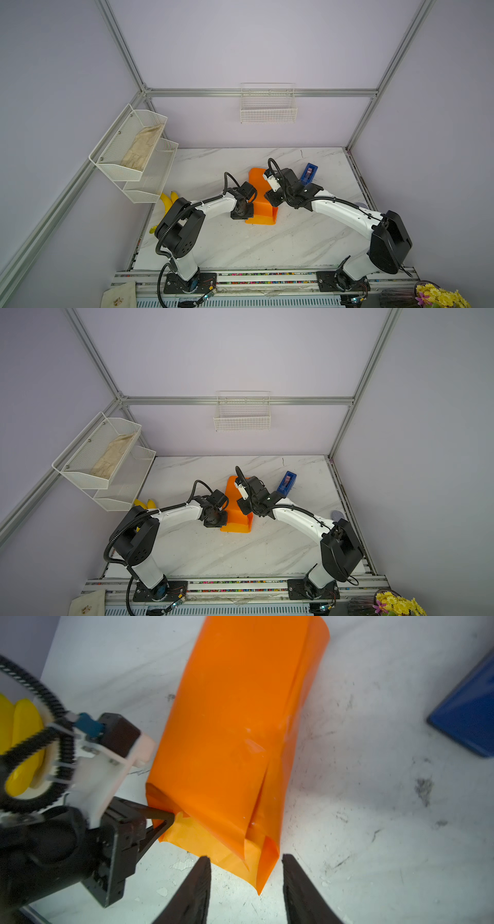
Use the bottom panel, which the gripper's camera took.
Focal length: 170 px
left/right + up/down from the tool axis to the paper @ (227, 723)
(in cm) 1.3 centimeters to the left, then 4.7 centimeters up.
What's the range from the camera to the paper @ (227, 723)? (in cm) 16.3 centimeters.
